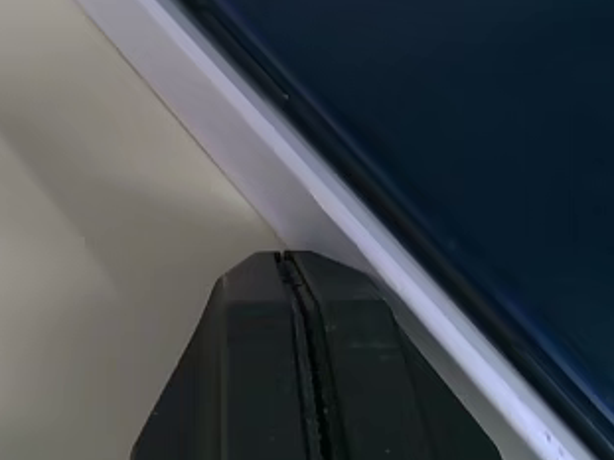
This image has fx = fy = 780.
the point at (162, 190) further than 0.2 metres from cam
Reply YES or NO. NO
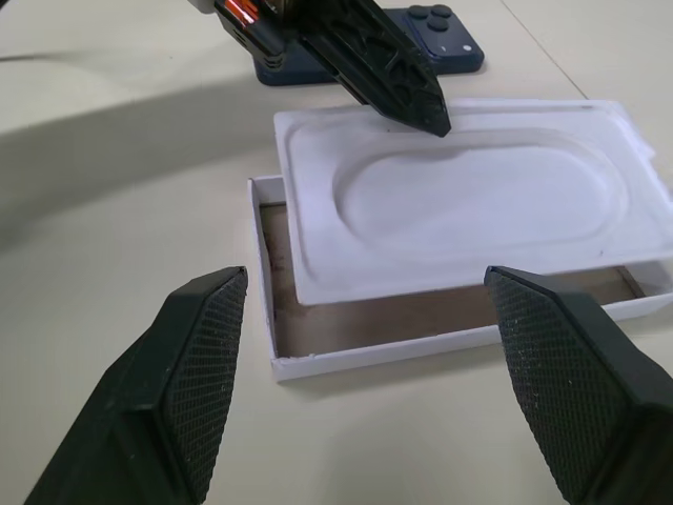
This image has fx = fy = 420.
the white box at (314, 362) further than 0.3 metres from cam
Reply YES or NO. NO
